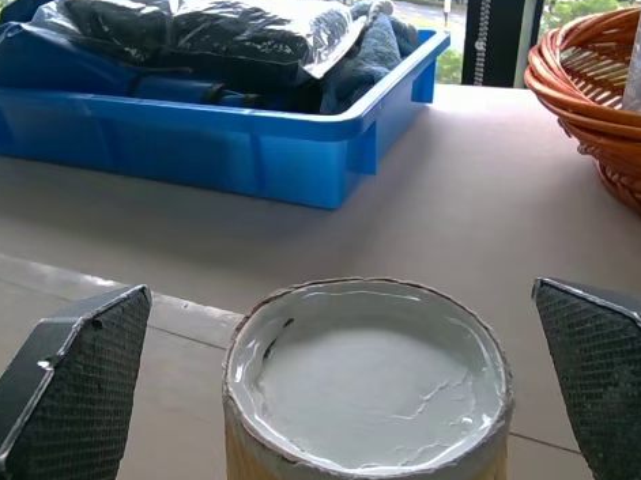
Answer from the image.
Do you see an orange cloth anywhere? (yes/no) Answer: No
Find the cup and give the pixel. Write 'n/a' for anything that's not in the picture. Answer: (366, 419)
